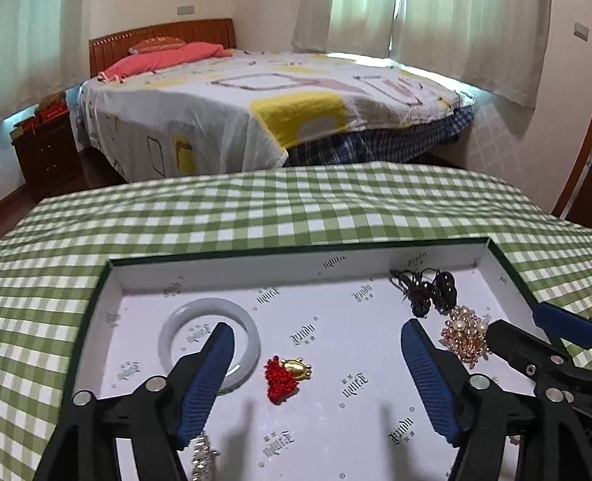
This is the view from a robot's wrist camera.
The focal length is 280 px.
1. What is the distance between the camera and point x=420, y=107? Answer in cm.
Approx. 83.5 centimetres
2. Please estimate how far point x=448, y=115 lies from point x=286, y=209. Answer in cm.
Approx. 110.9 centimetres
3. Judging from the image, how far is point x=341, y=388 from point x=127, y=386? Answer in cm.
Approx. 14.1 centimetres
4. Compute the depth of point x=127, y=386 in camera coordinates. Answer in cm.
Approx. 14.4 centimetres
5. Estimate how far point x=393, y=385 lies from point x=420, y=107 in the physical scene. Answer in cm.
Approx. 95.3 centimetres
